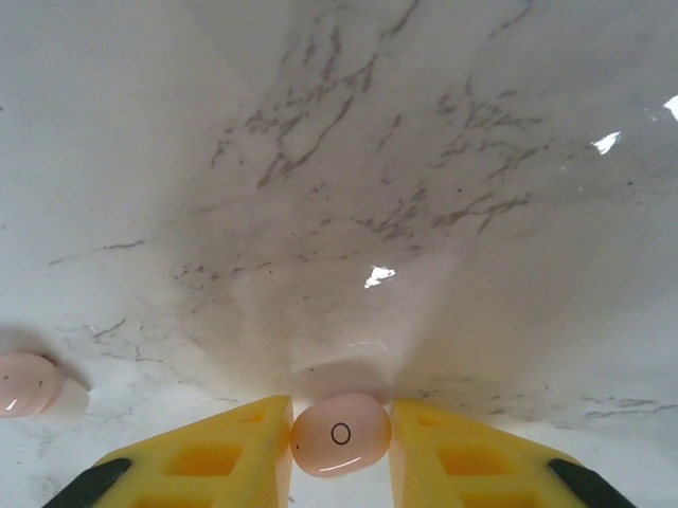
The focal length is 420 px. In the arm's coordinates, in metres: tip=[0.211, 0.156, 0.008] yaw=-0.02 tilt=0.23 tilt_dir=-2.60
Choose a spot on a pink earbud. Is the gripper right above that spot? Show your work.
Pink earbud: at (340, 435)
Where the gripper would land: (340, 415)
Error right in the picture ≈ 0.001 m
Error up in the picture ≈ 0.003 m
Picture right, in the arm's axes = (cos(yaw), sin(yaw)) = (cos(-0.02), sin(-0.02)) = (1.000, -0.020)
Picture up, in the arm's axes = (-sin(yaw), cos(yaw)) = (0.020, 1.000)
Move = error right × picture right + error up × picture up = 0.001 × (1.000, -0.020) + 0.003 × (0.020, 1.000) = (0.001, 0.003) m
Target = tip + move = (0.211, 0.156) + (0.001, 0.003) = (0.212, 0.159) m
Length of the move = √(0.001² + 0.003²) = 0.003 m
Lined up (within 0.02 m)? 0.003 < 0.02, so yes
